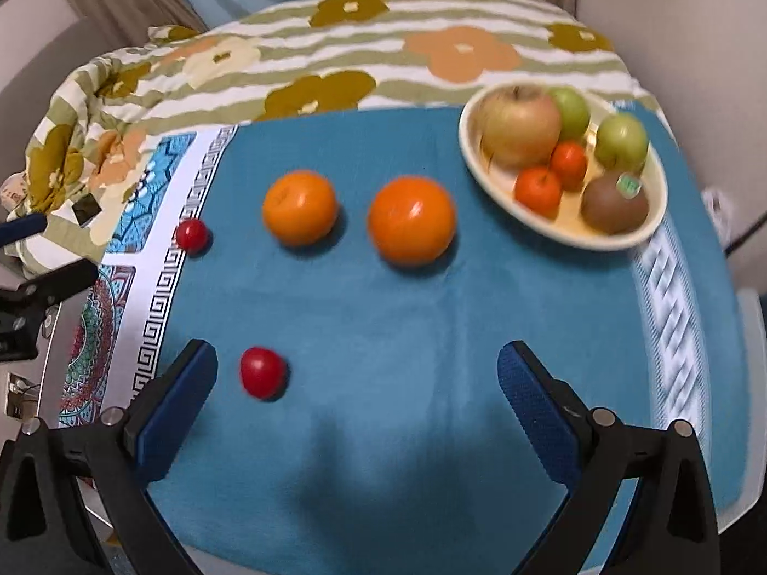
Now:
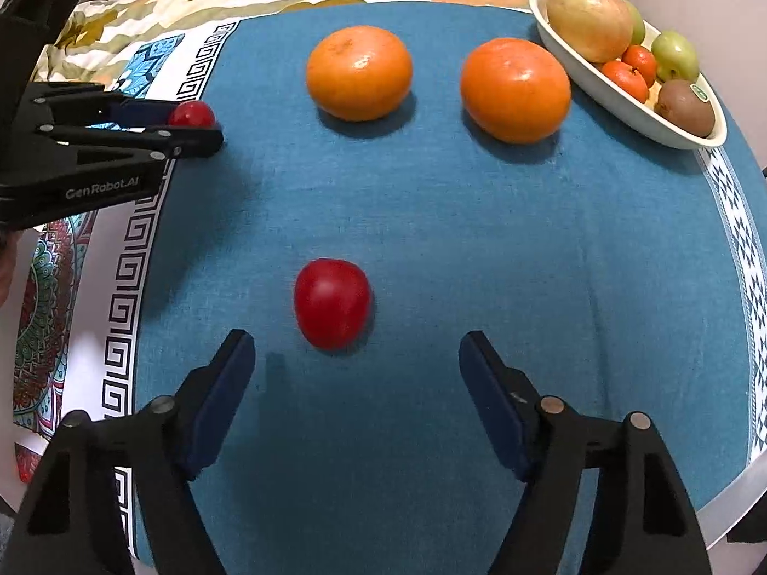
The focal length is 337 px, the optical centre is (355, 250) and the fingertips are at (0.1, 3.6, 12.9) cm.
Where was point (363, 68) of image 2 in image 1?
[296, 212]
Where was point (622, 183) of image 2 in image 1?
[515, 291]
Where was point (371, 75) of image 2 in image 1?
[302, 216]
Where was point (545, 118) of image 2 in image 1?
[428, 250]
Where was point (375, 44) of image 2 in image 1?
[305, 193]
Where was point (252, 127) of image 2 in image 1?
[235, 237]
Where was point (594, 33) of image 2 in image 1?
[512, 142]
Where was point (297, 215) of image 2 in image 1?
[254, 311]
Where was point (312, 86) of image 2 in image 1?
[266, 219]
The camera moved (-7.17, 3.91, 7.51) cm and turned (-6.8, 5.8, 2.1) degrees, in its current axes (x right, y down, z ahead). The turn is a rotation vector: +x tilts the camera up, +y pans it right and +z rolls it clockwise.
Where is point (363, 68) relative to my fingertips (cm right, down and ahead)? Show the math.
Same point in image 1: (296, 212)
Lens distortion: noticeable, but triangulation still works here
With the camera's turn undone = (296, 212) rotated by (6.8, -5.8, -2.1) degrees = (256, 172)
Disparity in x = 256 - 363 = -107 px
Pixels from centre = 256 - 355 = -99 px
Depth = (focal length × move right - pixels from centre × move ahead) / disparity = (337 × (-7.17) - (-99) × 7.51) / (-107) = (-2416.29 - (-743.49)) / (-107) = -1672.8 / (-107) = 15.6 cm
Right of the camera ≈ 0.4 cm
Down from the camera ≈ -9.4 cm
Offset = (right, down, depth) - fingertips = (0.4, -9.4, 15.6) - (0.1, 3.6, 12.9) = (0.3, -13.0, 2.7) cm
Would the fingertips close on that exact spot? no
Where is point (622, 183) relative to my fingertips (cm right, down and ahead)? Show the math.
Same point in image 1: (515, 291)
Lens distortion: too large to triangulate
Estimated depth ≈ 15.2 cm
Right of the camera ≈ 16.1 cm
Down from the camera ≈ -4.0 cm
Offset = (right, down, depth) - fingertips = (16.1, -4.0, 15.2) - (0.1, 3.6, 12.9) = (16.0, -7.6, 2.3) cm
Would the fingertips close on that exact spot? no
